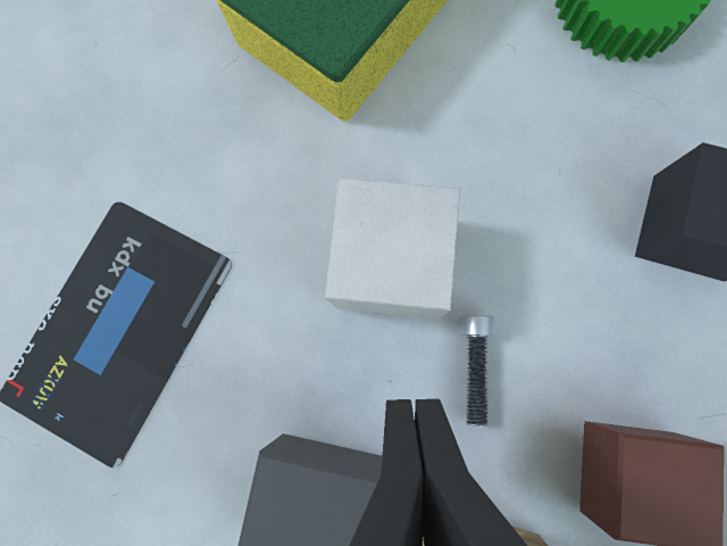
[request] what's the real distance the bolt at (477, 365) to the card at (115, 333)
Roughly is fine.
[reply] 133 mm
[request] the camera and the bolt at (477, 365) more than 80 mm apart?
[reply] Yes
[request] Length of the straight line joining the cube at (308, 494) and the block at (652, 486)? Roughly is fine.
[reply] 99 mm
[request] How far off is pixel (249, 1) from whoever took this picture? Roughly is fine.
[reply] 173 mm
[request] which one closer to camera, the block at (652, 486) or the card at (115, 333)?
[reply] The block
[request] Seen from the camera, which is farther off, the cube at (308, 494) or pixel (327, 325)?
[reply] Pixel (327, 325)
[request] Compute the depth of pixel (563, 404) in camera coordinates. Roughly is fine.
[reply] 183 mm
[request] Where along the depth axis is pixel (598, 297), counting from the camera? Roughly is fine.
[reply] 188 mm
